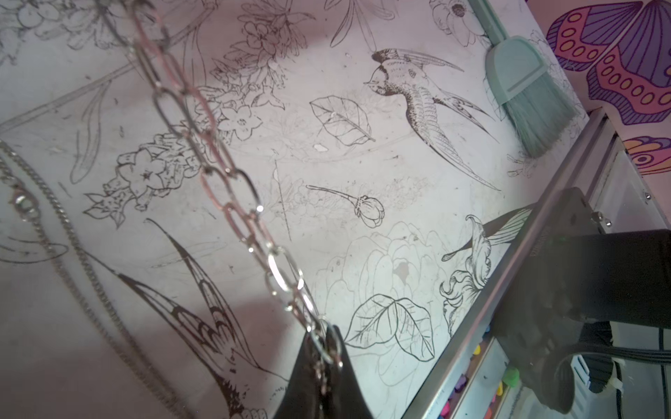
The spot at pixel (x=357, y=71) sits 173 millimetres from the camera.
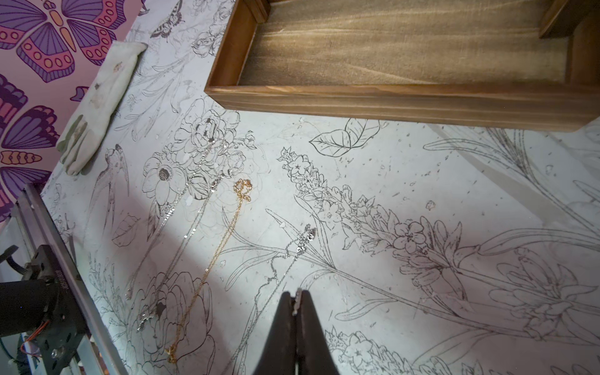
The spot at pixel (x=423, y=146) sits 167 millimetres from the camera.
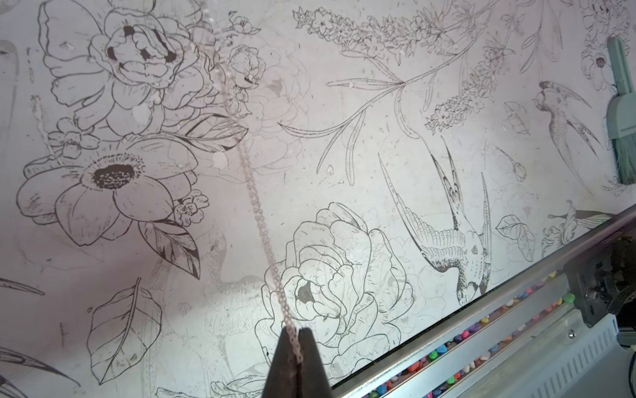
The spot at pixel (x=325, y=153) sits 211 millimetres from the camera.
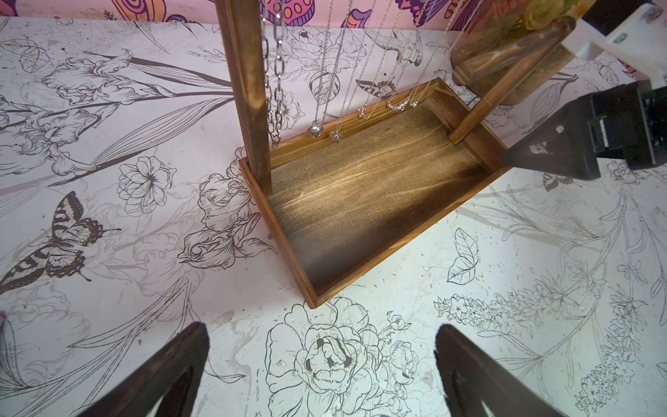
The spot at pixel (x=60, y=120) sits 259 millimetres from the camera.
